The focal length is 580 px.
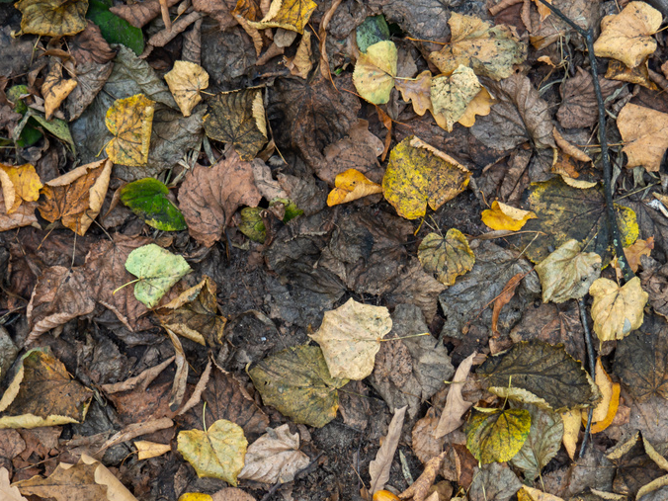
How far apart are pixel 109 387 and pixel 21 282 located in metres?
0.53

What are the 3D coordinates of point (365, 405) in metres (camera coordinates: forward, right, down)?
(2.26, 0.11, 0.59)

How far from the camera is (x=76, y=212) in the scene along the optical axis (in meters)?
2.08

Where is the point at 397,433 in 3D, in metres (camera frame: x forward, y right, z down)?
(2.27, 0.24, 0.69)

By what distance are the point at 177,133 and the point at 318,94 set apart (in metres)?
0.55

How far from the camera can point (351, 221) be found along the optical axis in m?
2.21

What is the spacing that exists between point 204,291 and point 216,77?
31.6 inches

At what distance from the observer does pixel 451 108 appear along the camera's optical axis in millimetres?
2181

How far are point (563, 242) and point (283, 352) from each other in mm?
1147

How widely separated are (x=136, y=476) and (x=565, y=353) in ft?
5.47

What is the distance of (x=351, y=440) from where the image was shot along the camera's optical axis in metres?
2.28

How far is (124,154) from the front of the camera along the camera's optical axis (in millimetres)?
2085

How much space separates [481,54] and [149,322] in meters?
1.60

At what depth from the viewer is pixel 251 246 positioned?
2.19 meters

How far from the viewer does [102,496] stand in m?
2.11

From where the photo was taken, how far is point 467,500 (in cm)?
231

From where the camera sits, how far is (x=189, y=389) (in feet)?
7.13

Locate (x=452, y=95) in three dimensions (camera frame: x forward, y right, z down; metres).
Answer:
(2.17, 0.44, -0.58)
